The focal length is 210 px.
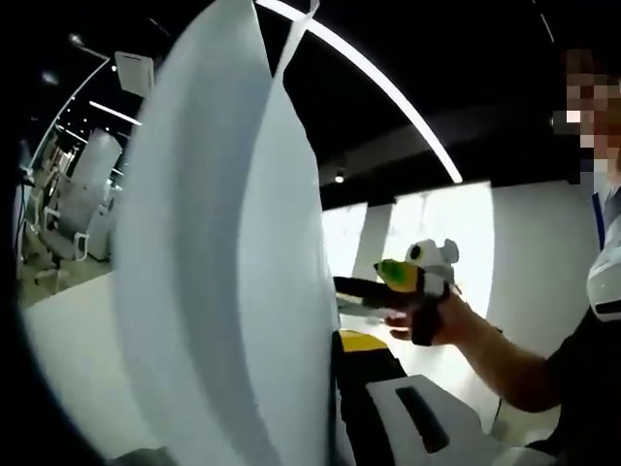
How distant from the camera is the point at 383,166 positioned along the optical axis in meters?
2.975

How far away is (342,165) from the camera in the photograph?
3268mm

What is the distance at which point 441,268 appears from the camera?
25.9cm

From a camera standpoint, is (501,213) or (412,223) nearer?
(501,213)

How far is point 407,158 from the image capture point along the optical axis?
2641mm

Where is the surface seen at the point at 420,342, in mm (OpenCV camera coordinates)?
(141, 165, 259)

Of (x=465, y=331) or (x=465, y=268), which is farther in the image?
(x=465, y=268)

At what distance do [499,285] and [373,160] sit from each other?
2497mm

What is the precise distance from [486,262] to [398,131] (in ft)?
6.558

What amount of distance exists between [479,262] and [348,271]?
2310 mm

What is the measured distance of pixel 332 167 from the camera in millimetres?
3385

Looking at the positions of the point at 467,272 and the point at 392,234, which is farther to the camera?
the point at 392,234

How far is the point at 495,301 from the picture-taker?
1.725 metres

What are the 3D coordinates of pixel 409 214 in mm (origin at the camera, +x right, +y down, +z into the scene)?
(1344, -328, 3179)

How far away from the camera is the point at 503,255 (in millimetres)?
1833

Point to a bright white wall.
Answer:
(543,252)

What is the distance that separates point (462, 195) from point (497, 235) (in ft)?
2.744

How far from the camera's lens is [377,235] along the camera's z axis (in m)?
3.523
